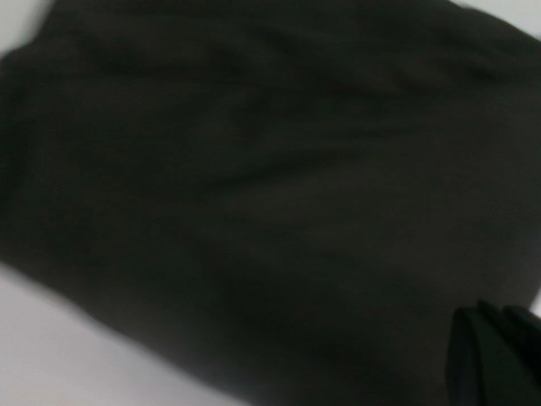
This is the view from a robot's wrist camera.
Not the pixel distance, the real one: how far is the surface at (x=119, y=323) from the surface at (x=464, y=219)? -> 7.9 inches or so.
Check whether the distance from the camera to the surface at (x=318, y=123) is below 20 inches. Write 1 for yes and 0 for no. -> 1
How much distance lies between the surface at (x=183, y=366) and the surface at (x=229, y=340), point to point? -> approx 1.2 inches
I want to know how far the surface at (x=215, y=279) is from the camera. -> I'd say 11.4 inches.
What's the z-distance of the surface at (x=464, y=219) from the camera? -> It's about 10.6 inches away.
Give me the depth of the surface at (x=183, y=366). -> Looks like 11.4 inches.
